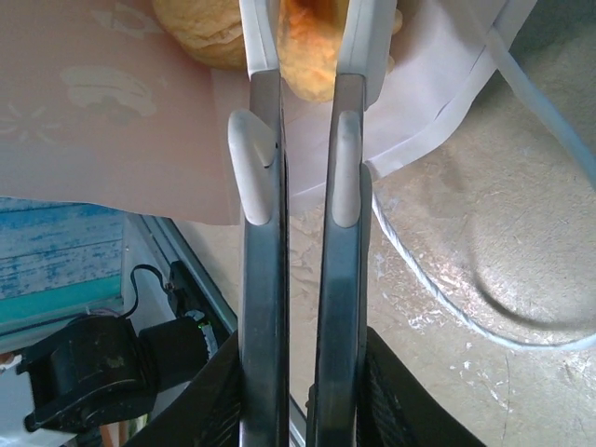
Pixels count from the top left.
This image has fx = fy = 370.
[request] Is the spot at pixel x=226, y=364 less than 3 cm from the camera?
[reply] nope
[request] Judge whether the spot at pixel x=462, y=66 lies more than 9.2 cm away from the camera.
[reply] yep
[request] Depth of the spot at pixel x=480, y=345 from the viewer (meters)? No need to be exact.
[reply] 0.16 m
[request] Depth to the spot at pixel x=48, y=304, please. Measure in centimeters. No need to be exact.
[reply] 61 cm
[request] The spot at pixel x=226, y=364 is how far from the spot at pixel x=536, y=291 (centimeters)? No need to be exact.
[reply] 13 cm
